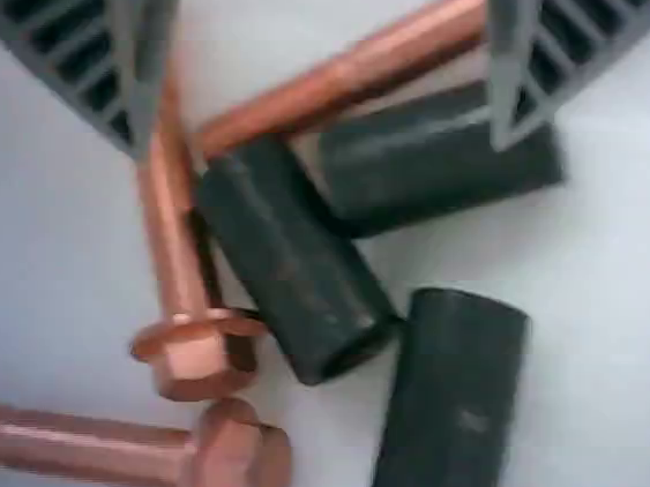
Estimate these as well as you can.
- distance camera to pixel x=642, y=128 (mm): 185
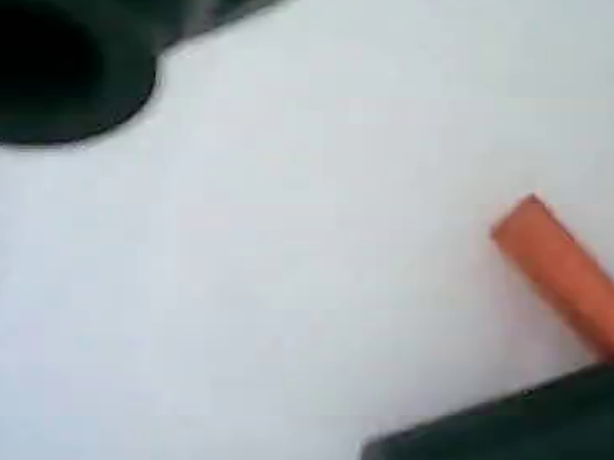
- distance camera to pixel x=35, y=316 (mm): 247
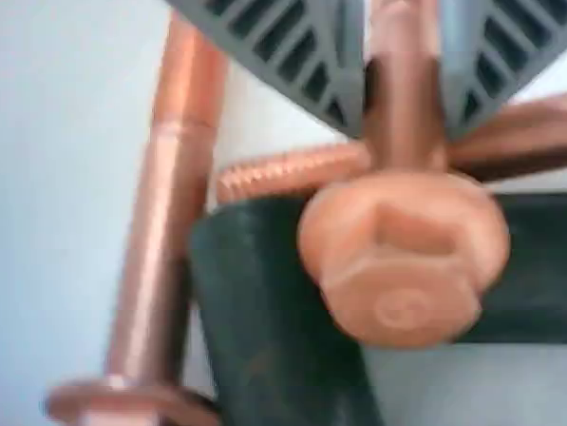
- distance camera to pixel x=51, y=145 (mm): 122
